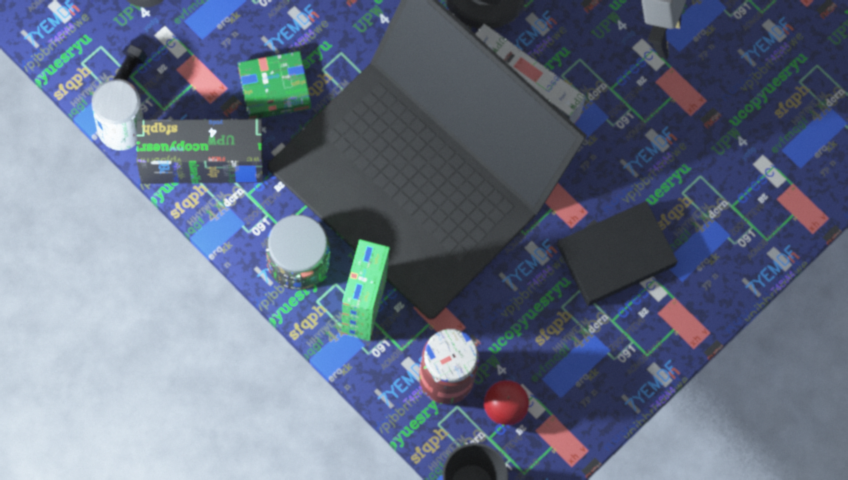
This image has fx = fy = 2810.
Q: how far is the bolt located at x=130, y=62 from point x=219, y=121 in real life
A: ~0.6 feet
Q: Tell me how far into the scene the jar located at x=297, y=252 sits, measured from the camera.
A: ~12.6 feet
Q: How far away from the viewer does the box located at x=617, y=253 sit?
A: ~12.9 feet
